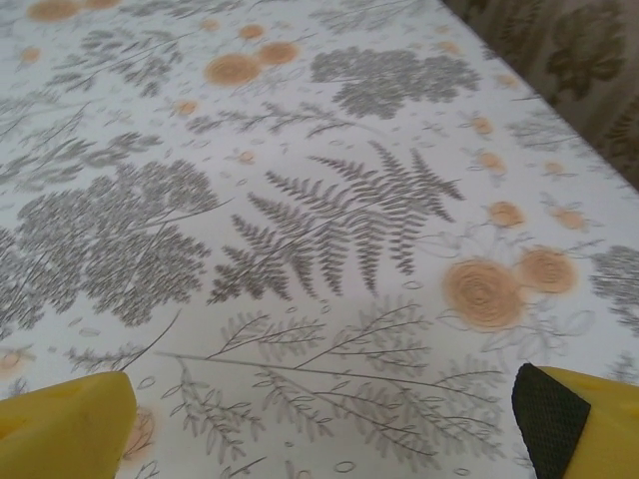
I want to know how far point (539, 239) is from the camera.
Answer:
22.2 cm
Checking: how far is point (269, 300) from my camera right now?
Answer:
19.5 cm
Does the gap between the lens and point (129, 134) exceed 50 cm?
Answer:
No
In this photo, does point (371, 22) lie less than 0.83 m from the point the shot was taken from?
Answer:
Yes
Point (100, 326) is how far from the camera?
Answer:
18.3 cm
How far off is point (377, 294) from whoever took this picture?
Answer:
19.9 cm
